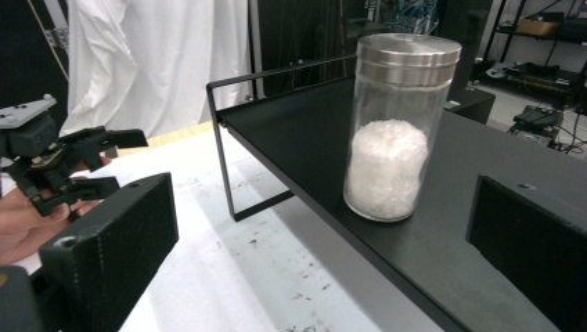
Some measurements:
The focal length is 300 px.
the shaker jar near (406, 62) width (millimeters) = 43
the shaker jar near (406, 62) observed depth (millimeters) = 132
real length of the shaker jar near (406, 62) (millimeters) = 104
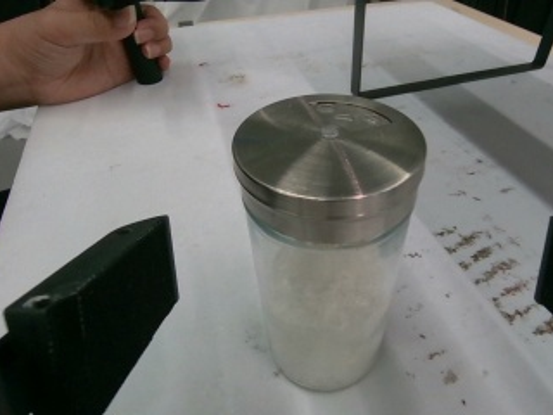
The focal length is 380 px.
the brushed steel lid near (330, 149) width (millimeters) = 43
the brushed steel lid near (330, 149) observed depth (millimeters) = 91
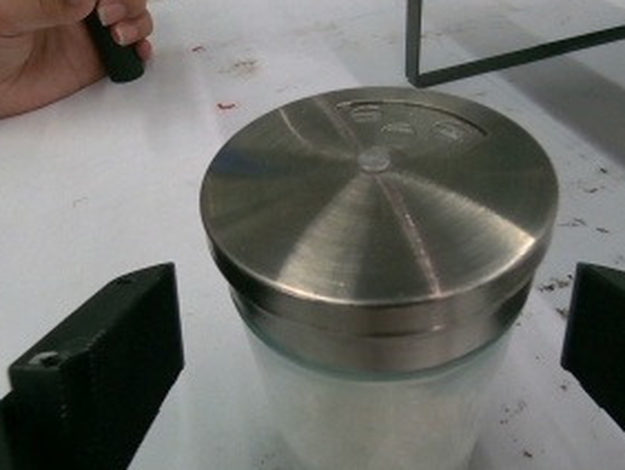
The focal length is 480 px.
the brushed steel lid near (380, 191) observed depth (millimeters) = 63
